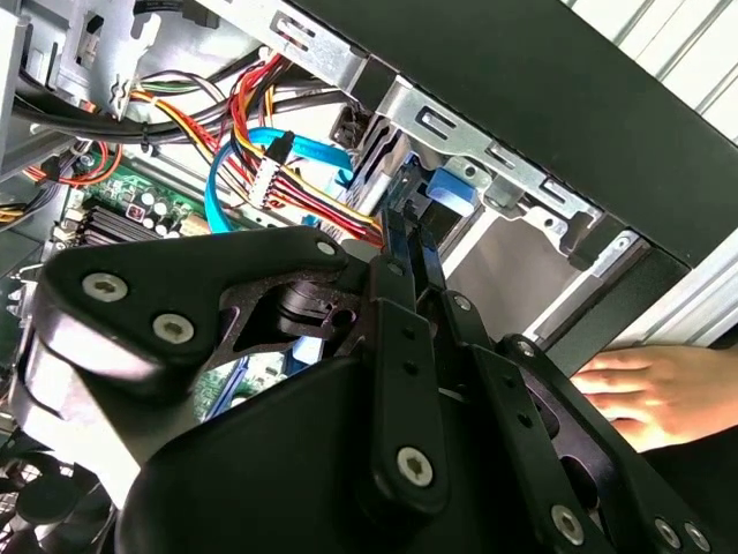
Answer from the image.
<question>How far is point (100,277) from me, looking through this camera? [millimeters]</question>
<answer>Depth: 71 millimeters.</answer>
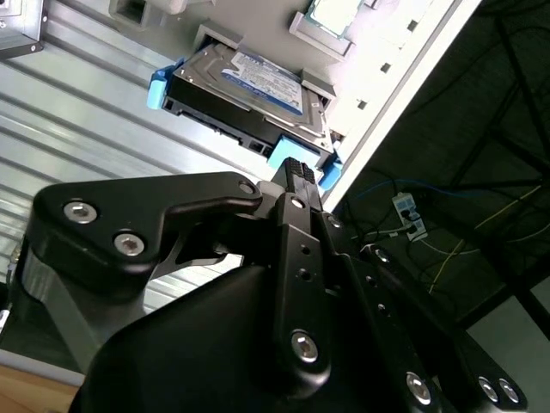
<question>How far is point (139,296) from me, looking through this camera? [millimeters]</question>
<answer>Depth: 74 millimeters.</answer>
